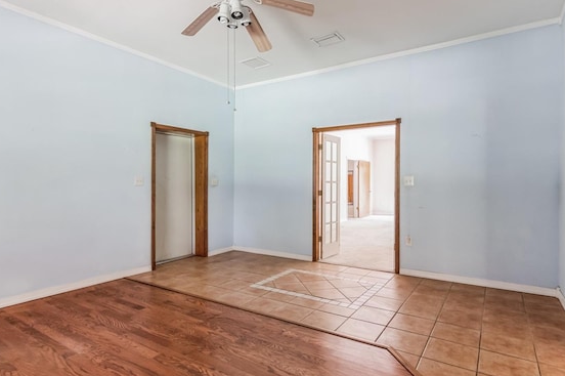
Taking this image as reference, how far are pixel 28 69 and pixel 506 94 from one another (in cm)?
522

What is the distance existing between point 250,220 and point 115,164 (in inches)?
95.3

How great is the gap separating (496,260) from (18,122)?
5396 millimetres

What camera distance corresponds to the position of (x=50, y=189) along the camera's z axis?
3550mm

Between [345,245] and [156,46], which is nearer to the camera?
[156,46]

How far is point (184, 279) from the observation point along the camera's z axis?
4.13 metres

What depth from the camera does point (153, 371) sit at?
2.09m

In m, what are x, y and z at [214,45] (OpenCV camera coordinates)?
(-0.87, -1.83, 4.09)

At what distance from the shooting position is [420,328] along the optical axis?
8.59ft

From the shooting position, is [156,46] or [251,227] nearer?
[156,46]

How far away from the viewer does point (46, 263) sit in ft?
11.6

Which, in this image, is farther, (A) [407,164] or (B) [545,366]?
(A) [407,164]

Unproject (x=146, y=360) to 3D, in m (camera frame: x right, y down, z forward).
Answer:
(-0.93, 1.18, 2.22)

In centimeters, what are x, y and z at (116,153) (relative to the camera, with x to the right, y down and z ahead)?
(-212, -45, 413)

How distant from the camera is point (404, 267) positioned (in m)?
4.16

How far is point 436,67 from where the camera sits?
3947 mm

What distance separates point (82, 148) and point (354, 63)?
148 inches

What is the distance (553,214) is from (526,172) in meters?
0.51

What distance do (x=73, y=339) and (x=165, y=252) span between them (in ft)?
8.37

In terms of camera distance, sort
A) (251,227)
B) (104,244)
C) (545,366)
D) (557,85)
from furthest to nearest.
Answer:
1. (251,227)
2. (104,244)
3. (557,85)
4. (545,366)

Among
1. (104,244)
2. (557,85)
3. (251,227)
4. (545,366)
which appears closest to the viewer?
(545,366)

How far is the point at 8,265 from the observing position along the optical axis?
3262 mm

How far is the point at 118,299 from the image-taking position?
11.2 ft
